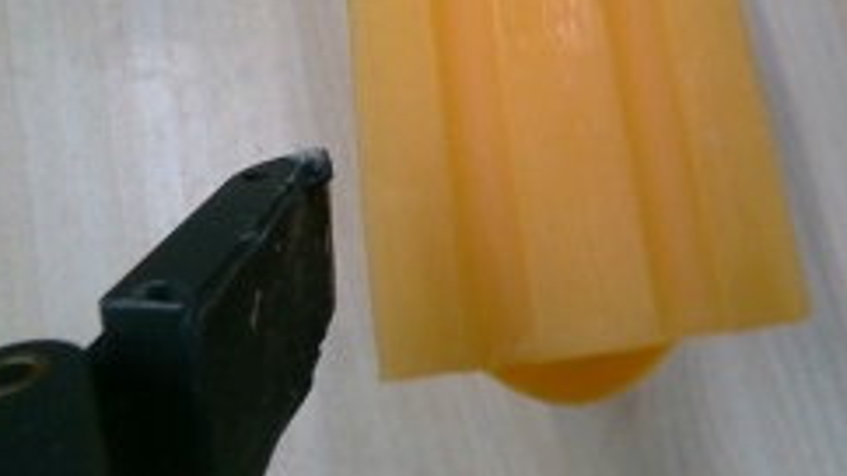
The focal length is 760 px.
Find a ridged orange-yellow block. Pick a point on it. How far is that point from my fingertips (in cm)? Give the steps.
Where the fingertips would meet: at (587, 183), depth ~ 11.2 cm
Ridged orange-yellow block: at (575, 225), depth ~ 12.8 cm
Ahead = object depth - fingertip depth = 12.8 - 11.2 = 1.6 cm
Right of the fingertips ~ -0.1 cm
Down from the fingertips ~ 0.8 cm
Straight-line distance = sqrt(ahead**2 + right**2 + down**2) = sqrt(1.6**2 + (-0.1)**2 + 0.8**2) = 1.8 cm
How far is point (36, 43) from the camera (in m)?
0.225
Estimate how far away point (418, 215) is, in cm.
12.7
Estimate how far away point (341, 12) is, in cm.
22.9
